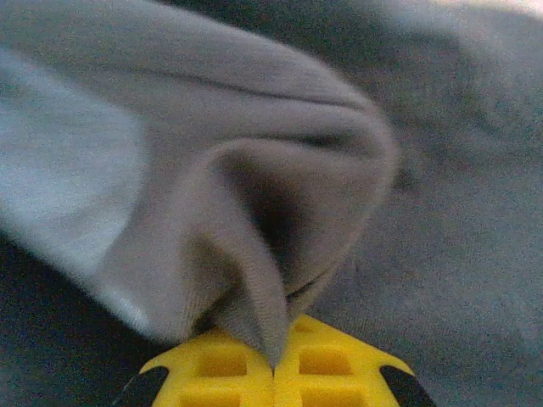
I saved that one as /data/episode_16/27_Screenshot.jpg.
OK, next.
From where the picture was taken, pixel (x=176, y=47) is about eight centimetres away.
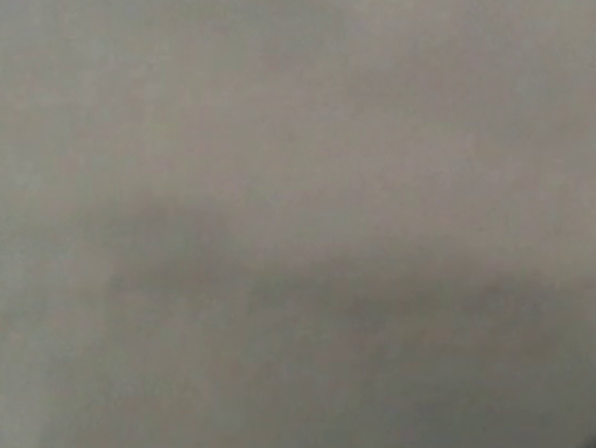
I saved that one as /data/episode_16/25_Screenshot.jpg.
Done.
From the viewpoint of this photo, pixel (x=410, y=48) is twenty centimetres away.
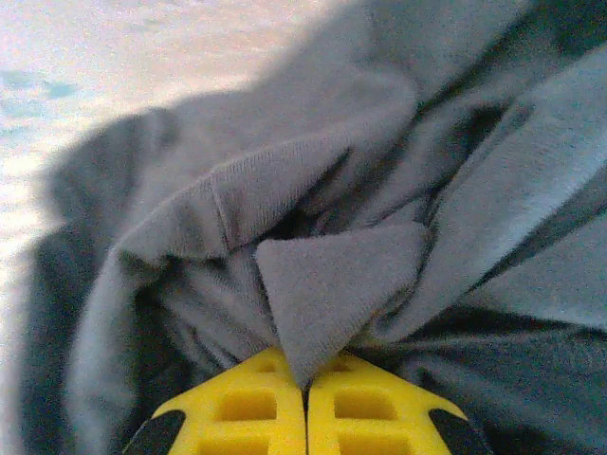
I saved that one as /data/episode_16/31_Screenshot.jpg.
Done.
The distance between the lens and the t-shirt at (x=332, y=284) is eight centimetres.
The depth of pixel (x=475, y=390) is eight centimetres.
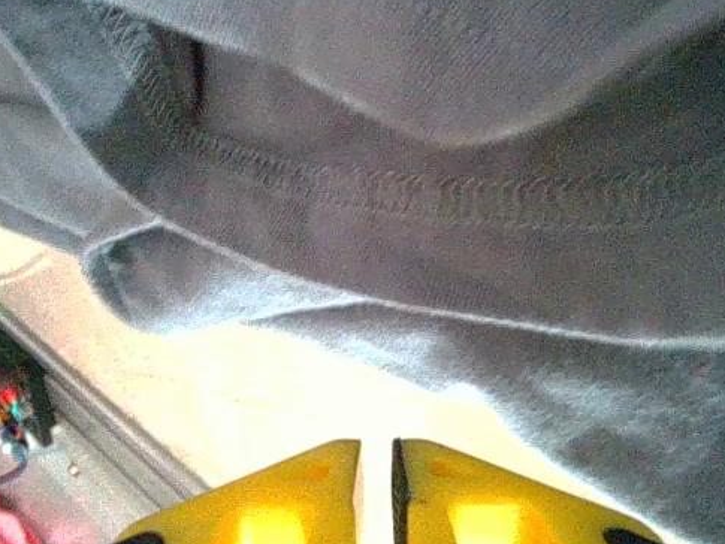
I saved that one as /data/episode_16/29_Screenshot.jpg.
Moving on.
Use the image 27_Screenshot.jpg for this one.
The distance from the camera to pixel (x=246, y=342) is seven centimetres.
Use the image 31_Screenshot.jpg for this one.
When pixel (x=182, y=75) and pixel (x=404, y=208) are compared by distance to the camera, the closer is pixel (x=404, y=208).
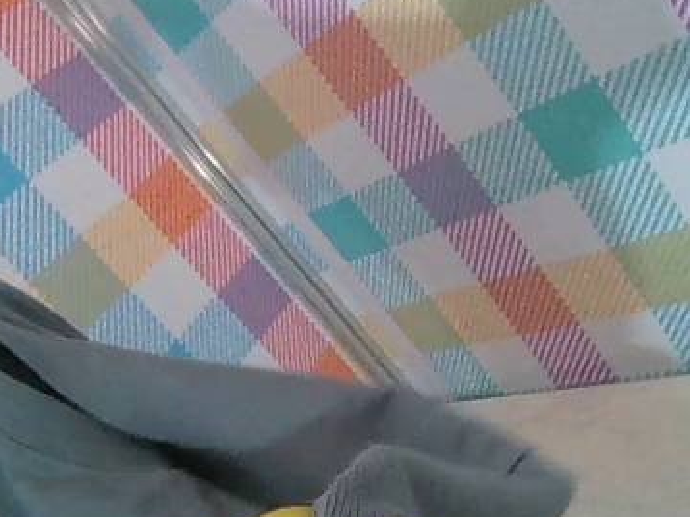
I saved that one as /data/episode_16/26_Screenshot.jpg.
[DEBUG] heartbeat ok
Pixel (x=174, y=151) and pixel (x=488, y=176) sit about forty-three centimetres from each other.
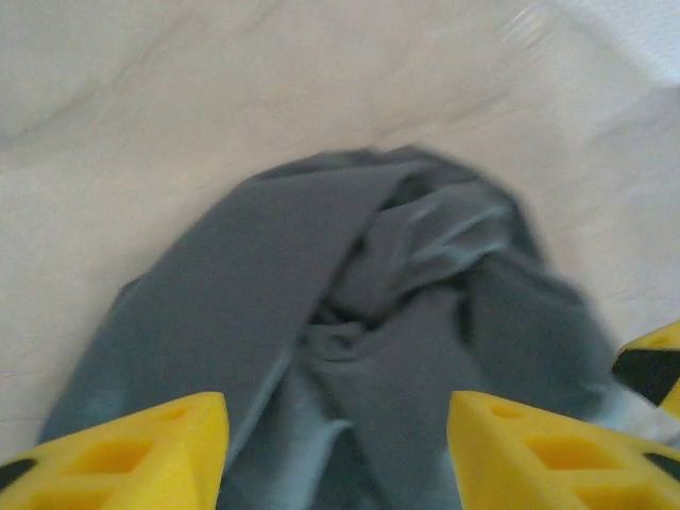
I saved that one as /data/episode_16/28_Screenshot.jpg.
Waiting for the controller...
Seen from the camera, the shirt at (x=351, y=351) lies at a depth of nineteen centimetres.
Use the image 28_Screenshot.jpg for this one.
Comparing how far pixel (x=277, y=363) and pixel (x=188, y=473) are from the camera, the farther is pixel (x=277, y=363).
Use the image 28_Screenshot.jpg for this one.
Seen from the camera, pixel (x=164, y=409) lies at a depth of eight centimetres.
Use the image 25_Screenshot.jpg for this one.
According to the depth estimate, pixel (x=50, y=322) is nineteen centimetres from the camera.
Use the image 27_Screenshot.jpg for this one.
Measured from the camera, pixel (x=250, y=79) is nine centimetres away.
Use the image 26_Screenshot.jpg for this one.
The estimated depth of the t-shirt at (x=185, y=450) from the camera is twenty-three centimetres.
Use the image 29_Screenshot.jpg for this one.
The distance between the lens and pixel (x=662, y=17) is eight centimetres.
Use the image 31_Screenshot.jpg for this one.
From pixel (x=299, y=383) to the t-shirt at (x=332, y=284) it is two centimetres.
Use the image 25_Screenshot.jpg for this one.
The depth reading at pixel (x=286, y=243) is twenty centimetres.
